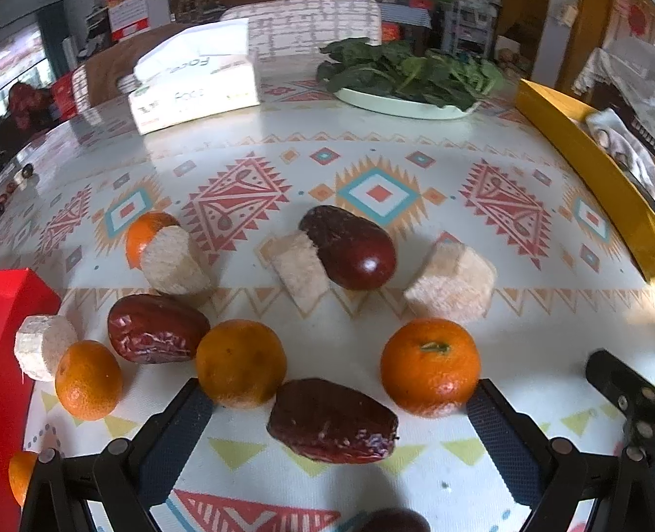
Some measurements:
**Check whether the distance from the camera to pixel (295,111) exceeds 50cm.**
No.

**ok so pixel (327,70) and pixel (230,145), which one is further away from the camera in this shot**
Pixel (327,70).

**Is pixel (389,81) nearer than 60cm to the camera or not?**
Yes.

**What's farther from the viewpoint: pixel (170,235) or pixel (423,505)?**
Pixel (170,235).

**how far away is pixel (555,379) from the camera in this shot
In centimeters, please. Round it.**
10cm.

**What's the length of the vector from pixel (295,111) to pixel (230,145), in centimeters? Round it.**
8cm.

